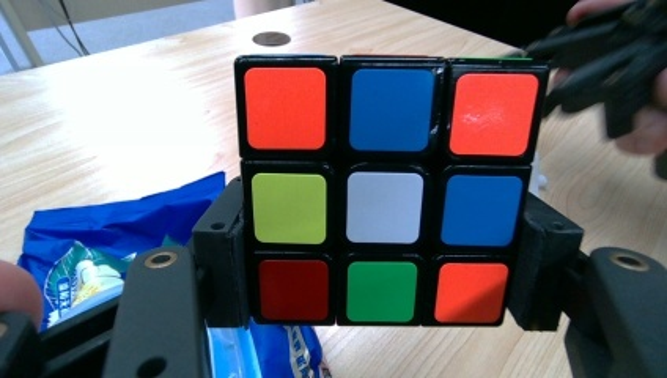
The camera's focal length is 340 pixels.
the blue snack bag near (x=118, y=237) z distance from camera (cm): 19
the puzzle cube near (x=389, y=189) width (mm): 63
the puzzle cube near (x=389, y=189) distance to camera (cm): 8
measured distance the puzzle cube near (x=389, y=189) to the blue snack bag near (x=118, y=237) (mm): 174
